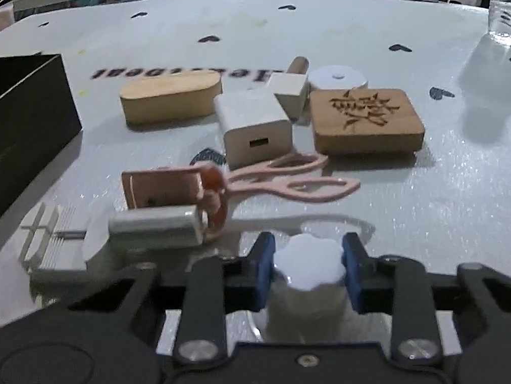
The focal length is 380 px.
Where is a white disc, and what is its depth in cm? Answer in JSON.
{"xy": [337, 76], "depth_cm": 31.8}
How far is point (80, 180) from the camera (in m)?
0.225
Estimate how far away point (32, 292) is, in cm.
14.9
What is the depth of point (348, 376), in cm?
5.0
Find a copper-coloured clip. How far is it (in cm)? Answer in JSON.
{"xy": [162, 187], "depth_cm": 18.0}
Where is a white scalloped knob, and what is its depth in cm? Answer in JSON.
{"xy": [309, 266], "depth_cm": 12.2}
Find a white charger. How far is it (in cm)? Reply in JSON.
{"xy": [253, 132], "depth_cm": 23.3}
